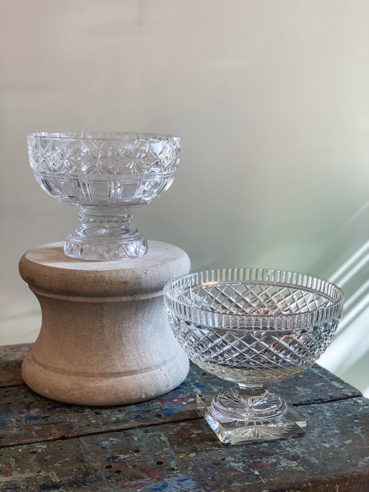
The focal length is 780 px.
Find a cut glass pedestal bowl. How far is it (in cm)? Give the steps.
Position in the image: (253, 343)
Endpoints: (250, 269), (254, 442)
Size in the image = √((254 - 250)² + (442 - 269)²) = 173 px
Real size ≈ 21.2 cm
Depth = focal length · real size / size in the image = 780 · 21.2 / 173 = 95.6 cm
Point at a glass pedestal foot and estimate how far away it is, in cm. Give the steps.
Position in the image: (249, 427)
Endpoints: (200, 413), (306, 429)
Size in the image = √((306 - 200)² + (429 - 413)²) = 107 px
Real size ≈ 13.2 cm
Depth = focal length · real size / size in the image = 780 · 13.2 / 107 = 96.2 cm
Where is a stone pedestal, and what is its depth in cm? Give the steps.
Position in the image: (103, 326)
Endpoints: (93, 262), (116, 403)
Size in the image = √((116 - 93)² + (403 - 262)²) = 143 px
Real size ≈ 19.1 cm
Depth = focal length · real size / size in the image = 780 · 19.1 / 143 = 104.2 cm
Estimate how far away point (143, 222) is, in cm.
137.8
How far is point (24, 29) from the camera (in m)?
1.25
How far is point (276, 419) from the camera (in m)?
0.97
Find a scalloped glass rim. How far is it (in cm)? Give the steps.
Position in the image: (254, 318)
Endpoints: (164, 297), (342, 302)
Size in the image = √((342 - 164)² + (302 - 297)²) = 178 px
Real size ≈ 22.1 cm
Depth = focal length · real size / size in the image = 780 · 22.1 / 178 = 96.8 cm
